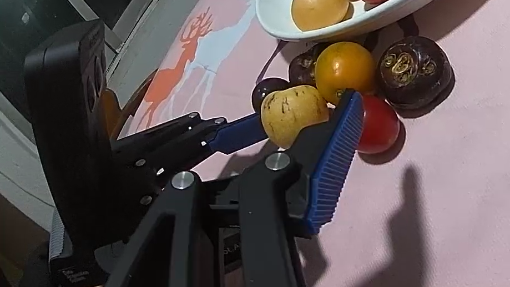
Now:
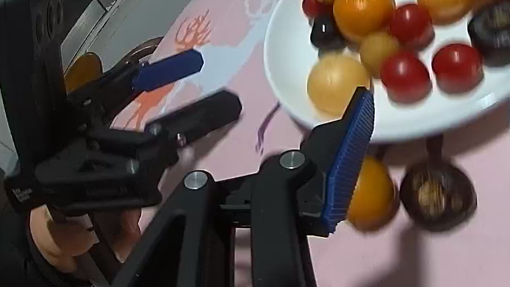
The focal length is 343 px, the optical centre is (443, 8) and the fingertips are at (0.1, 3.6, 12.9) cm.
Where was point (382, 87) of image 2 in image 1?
[358, 2]
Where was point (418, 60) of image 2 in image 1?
out of view
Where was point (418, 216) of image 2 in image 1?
[394, 94]
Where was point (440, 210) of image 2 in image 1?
[413, 75]
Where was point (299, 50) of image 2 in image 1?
out of view
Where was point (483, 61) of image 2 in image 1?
out of view
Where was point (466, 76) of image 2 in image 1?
out of view
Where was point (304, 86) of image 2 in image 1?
[289, 13]
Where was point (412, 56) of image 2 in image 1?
out of view
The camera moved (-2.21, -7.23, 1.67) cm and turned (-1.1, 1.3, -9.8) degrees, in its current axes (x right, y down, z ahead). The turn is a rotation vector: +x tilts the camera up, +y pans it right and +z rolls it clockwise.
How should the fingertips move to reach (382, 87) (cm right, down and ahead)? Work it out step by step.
Match in image 1: (358, 2)
Lens distortion: small
Without the rotation = (358, 2) rotated by (1.1, -1.3, 9.8) degrees = (352, -20)
Parallax in y = -20 − 87 = -107 px
Pixels from centre = -20 − 8 = -28 px
Depth = (focal length × move down − pixels from centre × move ahead) / parallax = (343 × (-7.23) − (-28) × 1.67) / (-107) = (-2479.89 − (-46.76)) / (-107) = -2433.13 / (-107) = 22.7 cm
Right of the camera ≈ -4.2 cm
Down from the camera ≈ 5.4 cm
From the fingertips = (right, down, depth) − fingertips = (-4.2, 5.4, 22.7) − (0.1, 3.6, 12.9) = (-4.3, 1.8, 9.8) cm
If I closed now, would that point be between the fingertips? no
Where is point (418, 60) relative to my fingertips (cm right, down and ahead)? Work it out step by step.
Match in image 1: out of view, so can't triangulate
Depth ≈ 20.8 cm
Right of the camera = (x − centre x) × depth / focal length = (418 − 443) × 20.8 / 343 = -1.5 cm
Down from the camera = (y − centre y) × depth / focal length = (60 − 8) × 20.8 / 343 = 3.2 cm
From the fingertips = (right, down, depth) − fingertips = (-1.5, 3.2, 20.8) − (0.1, 3.6, 12.9) = (-1.6, -0.4, 7.9) cm
If I closed now, would that point be between the fingertips? no
